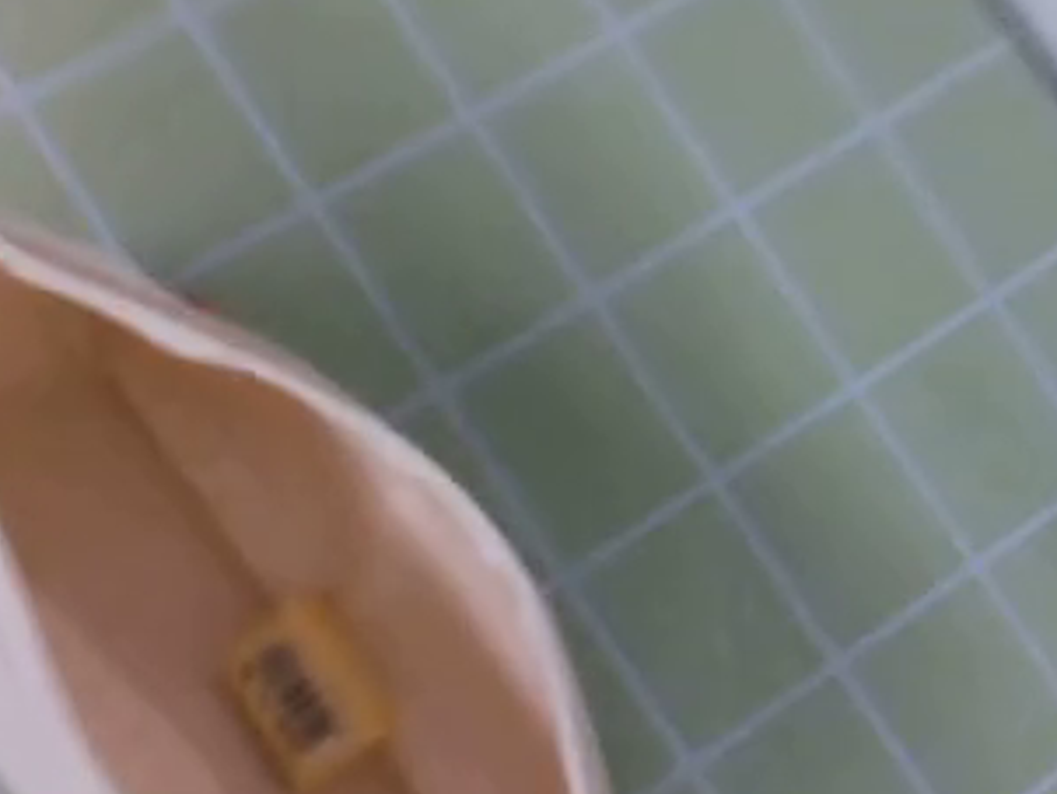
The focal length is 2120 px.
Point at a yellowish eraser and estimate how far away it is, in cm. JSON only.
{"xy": [306, 687], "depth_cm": 43.1}
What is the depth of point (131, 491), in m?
0.433
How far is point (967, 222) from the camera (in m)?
0.499
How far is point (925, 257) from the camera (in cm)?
49.5
